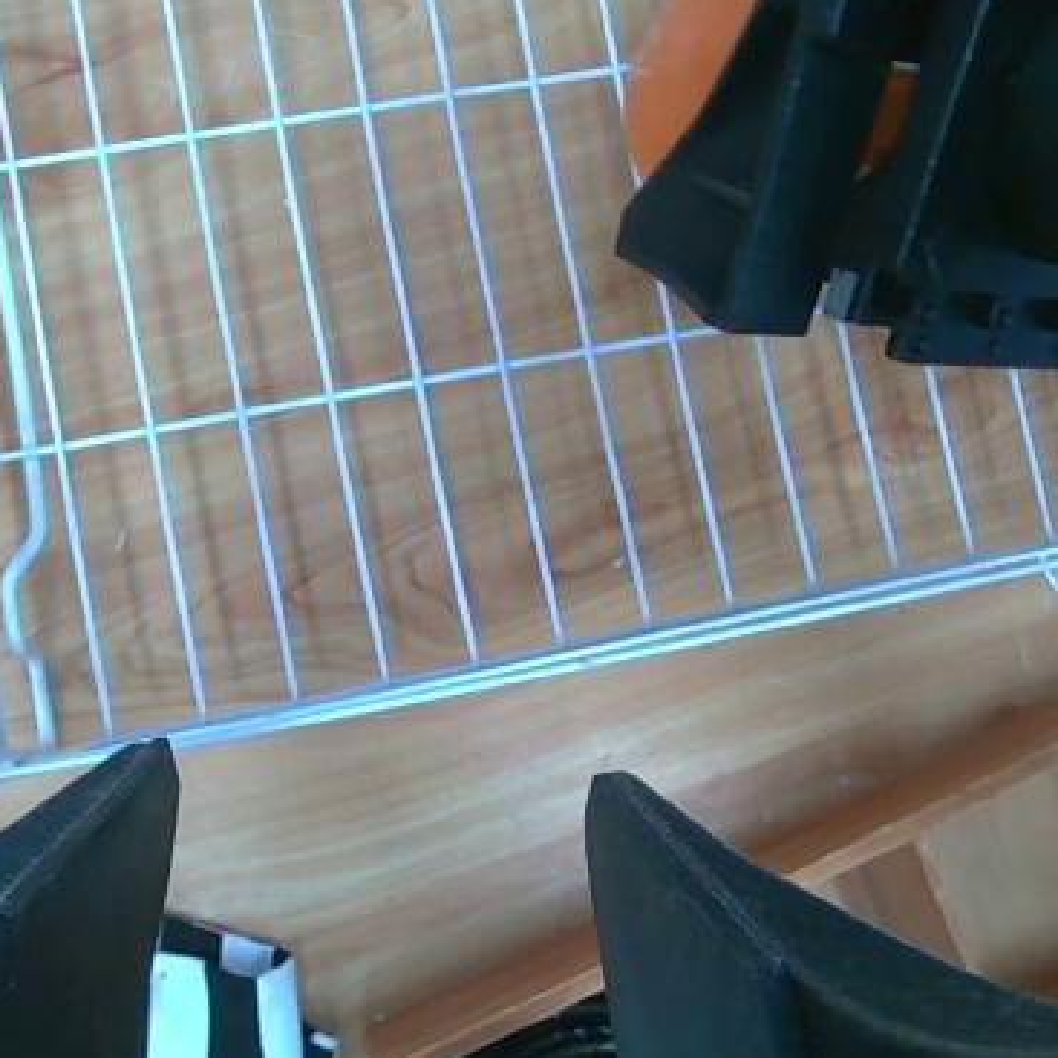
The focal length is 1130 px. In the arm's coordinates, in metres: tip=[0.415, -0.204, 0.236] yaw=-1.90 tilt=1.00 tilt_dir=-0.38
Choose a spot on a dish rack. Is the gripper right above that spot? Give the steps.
Dish rack: pixel (266, 399)
Going straight down, the gripper lands at: (336, 785)
Offset right in the image ~ -0.027 m
Offset up in the image ~ 0.125 m
Image right, in the arm's axes = (cos(yaw), sin(yaw)) = (cos(-1.90), sin(-1.90)) = (-0.323, -0.946)
Image up, in the arm's axes = (-sin(yaw), cos(yaw)) = (0.946, -0.323)
Move = offset right * image right + offset up * image up = -0.027 * (-0.323, -0.946) + 0.125 * (0.946, -0.323) = (0.127, -0.015) m
Goal = tip + move = (0.415, -0.204) + (0.127, -0.015) = (0.542, -0.219) m
Distance to move = sqrt(0.127**2 + (-0.015)**2) = 0.128 m
Lined up (within 0.02 m)? 0.128 >= 0.02, so no
